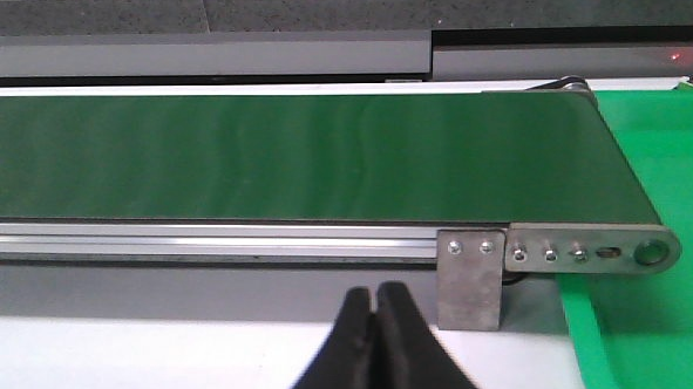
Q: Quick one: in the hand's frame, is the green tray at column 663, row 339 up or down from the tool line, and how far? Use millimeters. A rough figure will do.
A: You'd move 115 mm down.
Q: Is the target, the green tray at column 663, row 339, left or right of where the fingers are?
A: Easy: right.
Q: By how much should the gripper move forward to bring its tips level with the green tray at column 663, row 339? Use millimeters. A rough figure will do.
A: Close to 155 mm.
